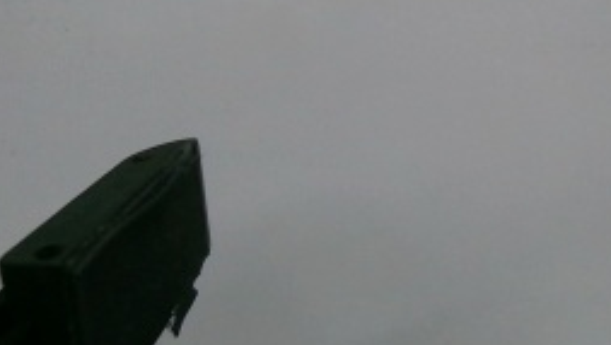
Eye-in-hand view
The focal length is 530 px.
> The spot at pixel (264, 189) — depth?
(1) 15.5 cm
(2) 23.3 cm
(2) 23.3 cm
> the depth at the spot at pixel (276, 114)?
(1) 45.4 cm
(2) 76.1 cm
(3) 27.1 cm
(3) 27.1 cm
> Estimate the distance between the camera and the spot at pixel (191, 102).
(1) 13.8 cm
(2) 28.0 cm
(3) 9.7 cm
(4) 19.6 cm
(2) 28.0 cm
